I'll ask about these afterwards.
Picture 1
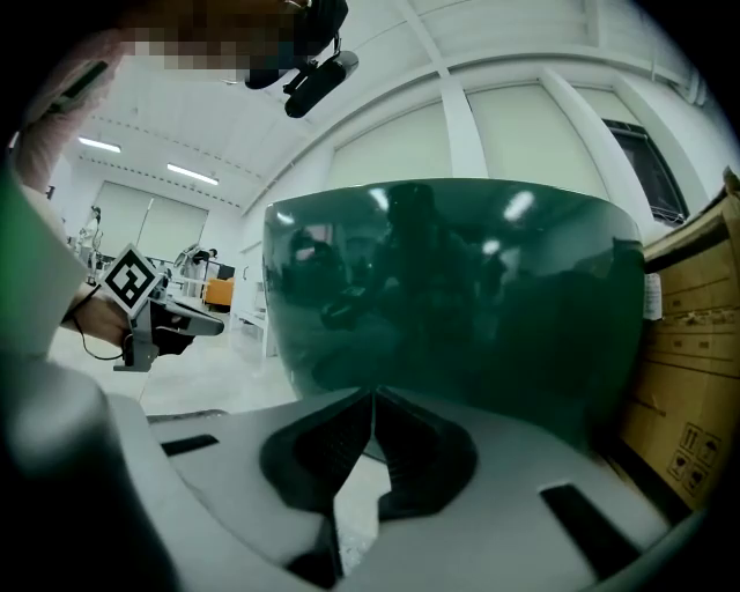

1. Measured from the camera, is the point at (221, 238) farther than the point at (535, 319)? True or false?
true
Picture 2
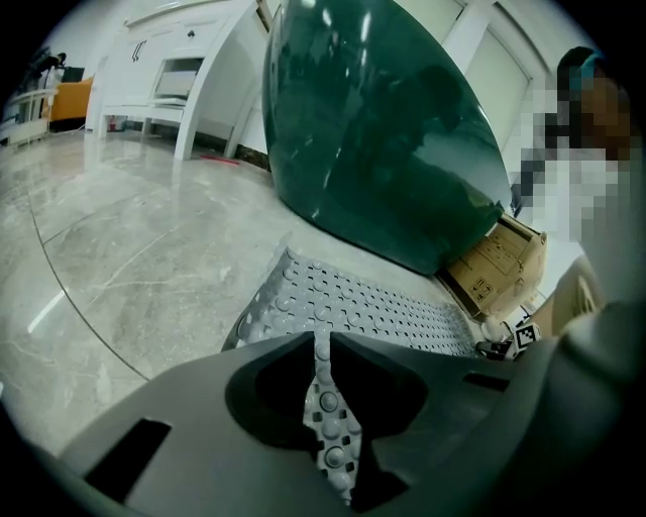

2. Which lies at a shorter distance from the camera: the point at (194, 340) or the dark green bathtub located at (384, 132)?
the point at (194, 340)
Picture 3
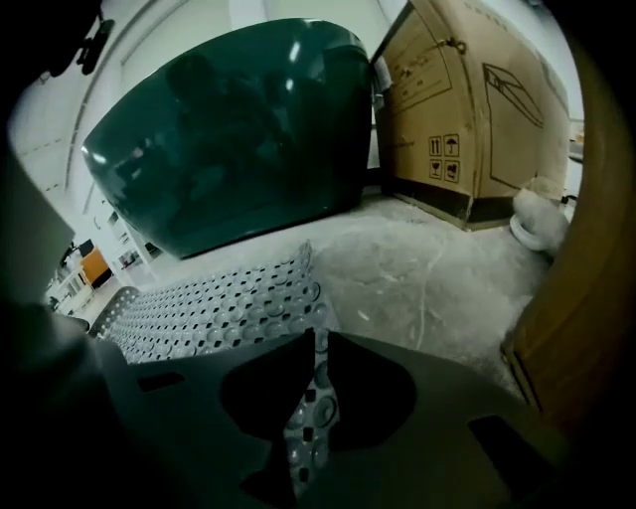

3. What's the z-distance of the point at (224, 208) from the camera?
0.346 m
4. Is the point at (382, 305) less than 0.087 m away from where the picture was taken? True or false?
false
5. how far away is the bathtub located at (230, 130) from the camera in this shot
0.234 m
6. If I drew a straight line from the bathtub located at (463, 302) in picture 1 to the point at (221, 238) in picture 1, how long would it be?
5.337 m
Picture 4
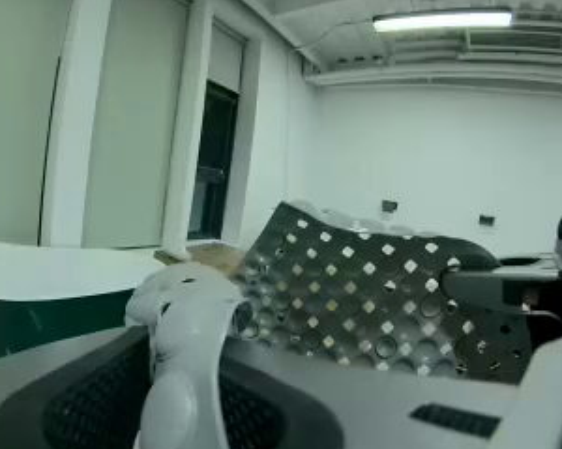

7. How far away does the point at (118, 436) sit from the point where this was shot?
0.077 m
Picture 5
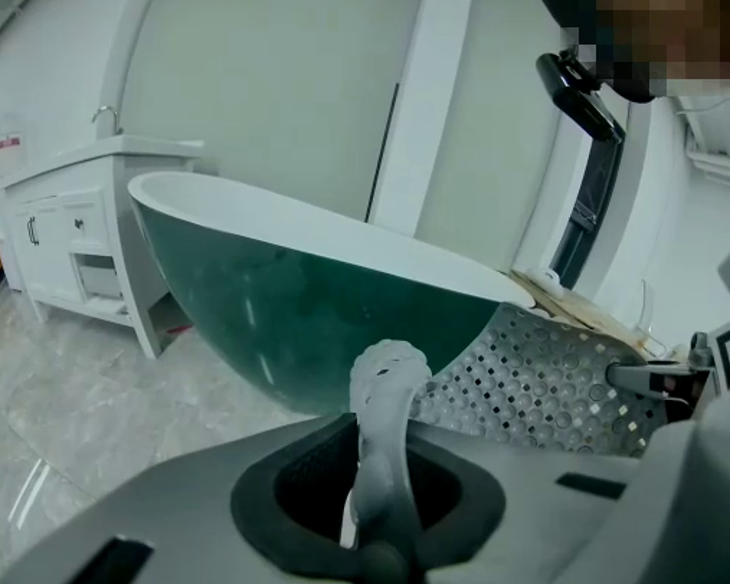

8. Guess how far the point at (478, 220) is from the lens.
1.169 m
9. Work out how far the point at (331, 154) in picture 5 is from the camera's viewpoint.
0.969 m
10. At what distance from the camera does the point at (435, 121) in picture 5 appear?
0.820 m
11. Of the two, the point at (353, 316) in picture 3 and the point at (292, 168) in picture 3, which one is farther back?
the point at (292, 168) in picture 3
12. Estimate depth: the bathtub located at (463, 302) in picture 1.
0.217 m
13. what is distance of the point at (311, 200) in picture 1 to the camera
0.345 m
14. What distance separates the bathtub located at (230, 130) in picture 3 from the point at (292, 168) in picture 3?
0.165 m
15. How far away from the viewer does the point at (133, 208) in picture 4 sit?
1.863 m
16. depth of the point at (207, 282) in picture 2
0.162 m
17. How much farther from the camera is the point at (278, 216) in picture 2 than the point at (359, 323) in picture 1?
0.114 m
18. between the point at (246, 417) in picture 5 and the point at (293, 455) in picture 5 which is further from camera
the point at (246, 417) in picture 5
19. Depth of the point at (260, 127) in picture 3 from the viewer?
0.246 m
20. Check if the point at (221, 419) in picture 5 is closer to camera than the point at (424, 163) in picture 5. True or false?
true
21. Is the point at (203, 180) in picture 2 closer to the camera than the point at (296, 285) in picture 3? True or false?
false
